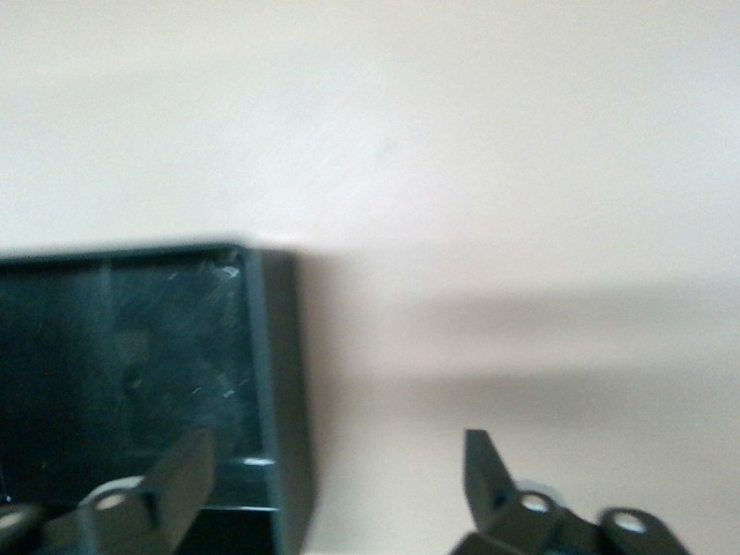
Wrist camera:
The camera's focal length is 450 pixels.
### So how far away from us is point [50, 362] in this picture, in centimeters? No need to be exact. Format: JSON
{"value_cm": 37}

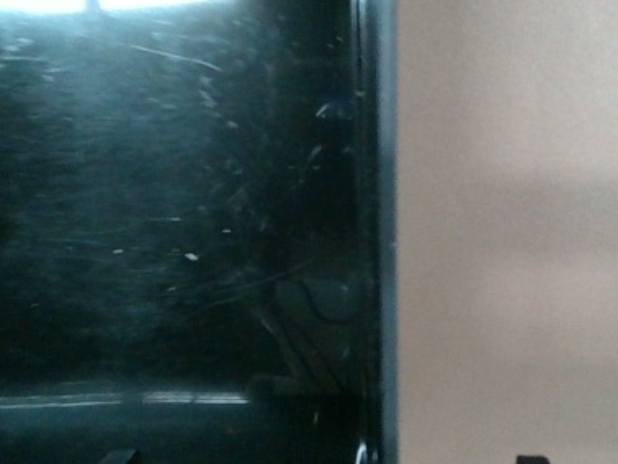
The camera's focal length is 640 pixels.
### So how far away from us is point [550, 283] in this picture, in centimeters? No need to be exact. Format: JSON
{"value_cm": 25}

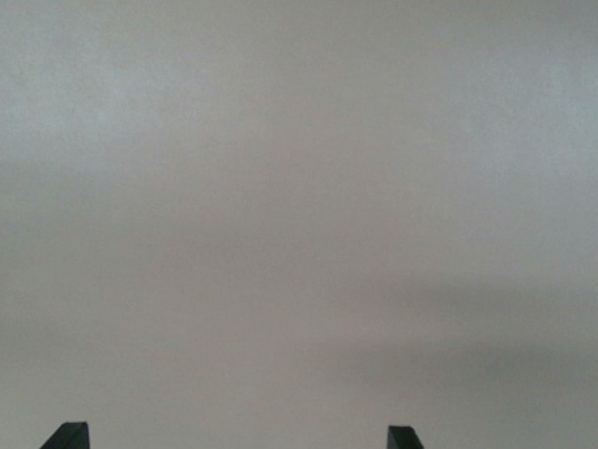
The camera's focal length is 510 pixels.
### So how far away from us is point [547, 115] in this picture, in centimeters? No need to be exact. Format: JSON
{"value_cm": 55}

